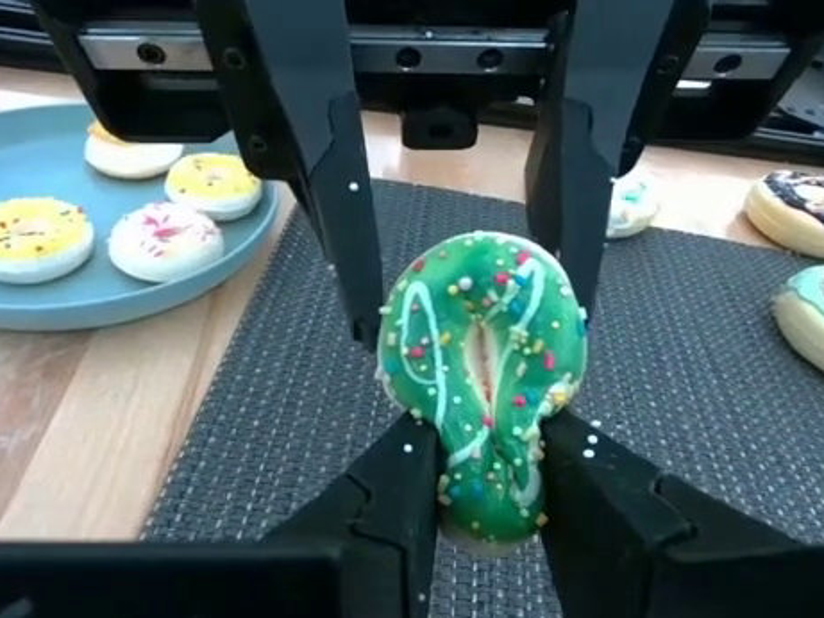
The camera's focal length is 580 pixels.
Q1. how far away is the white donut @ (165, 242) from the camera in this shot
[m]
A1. 0.254 m

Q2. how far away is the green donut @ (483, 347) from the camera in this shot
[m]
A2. 0.093 m

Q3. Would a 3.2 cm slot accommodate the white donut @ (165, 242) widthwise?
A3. No

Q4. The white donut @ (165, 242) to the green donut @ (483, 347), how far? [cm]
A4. 20.7 cm

